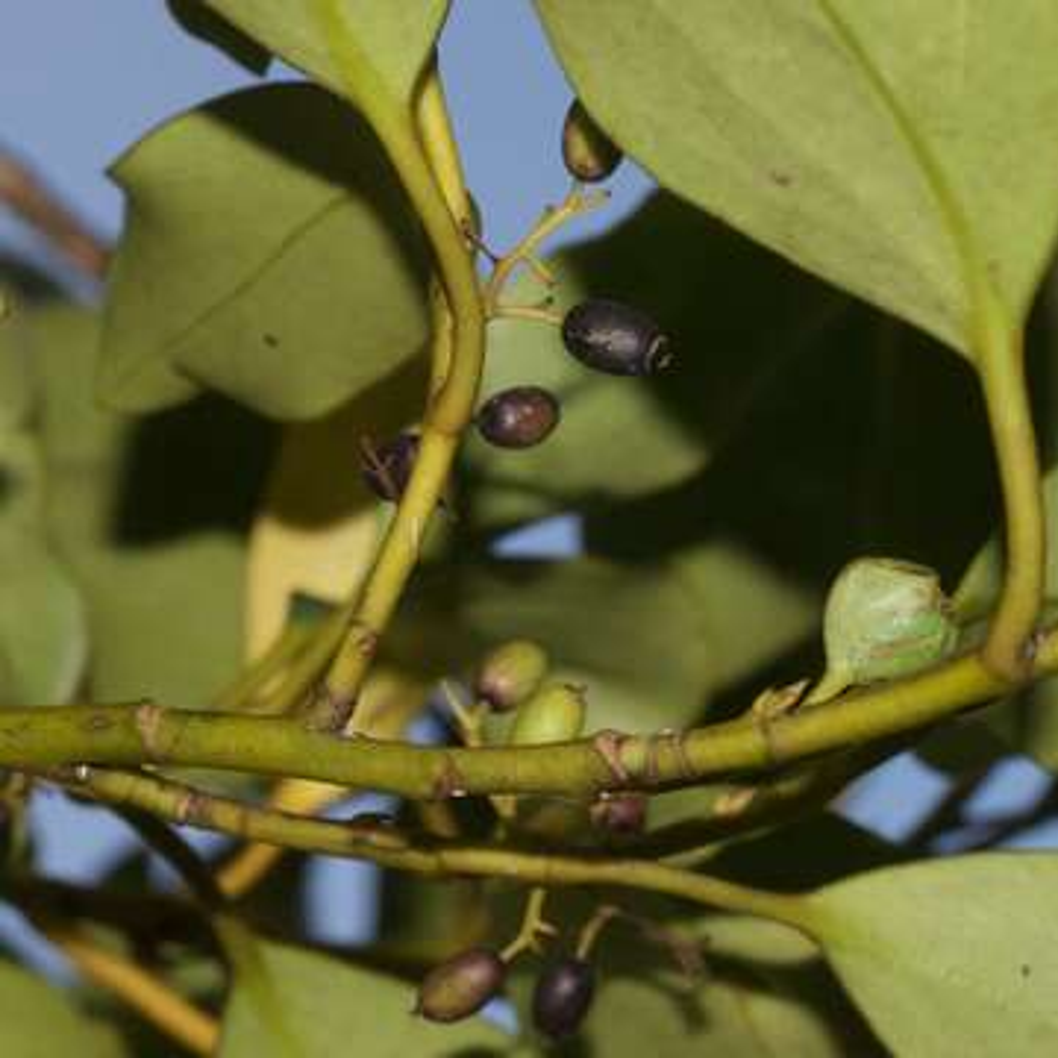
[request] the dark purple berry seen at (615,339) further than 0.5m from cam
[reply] no
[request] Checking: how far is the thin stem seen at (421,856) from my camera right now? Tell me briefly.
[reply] Around 0.292m.
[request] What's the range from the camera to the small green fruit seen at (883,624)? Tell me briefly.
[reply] I'd say 0.272m.
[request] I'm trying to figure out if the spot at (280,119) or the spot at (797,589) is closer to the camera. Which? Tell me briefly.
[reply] The spot at (280,119) is closest.
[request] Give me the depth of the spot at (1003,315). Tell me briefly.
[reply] Roughly 0.275m from the viewpoint.
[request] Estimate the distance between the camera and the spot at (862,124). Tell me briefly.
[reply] 0.277m or so.
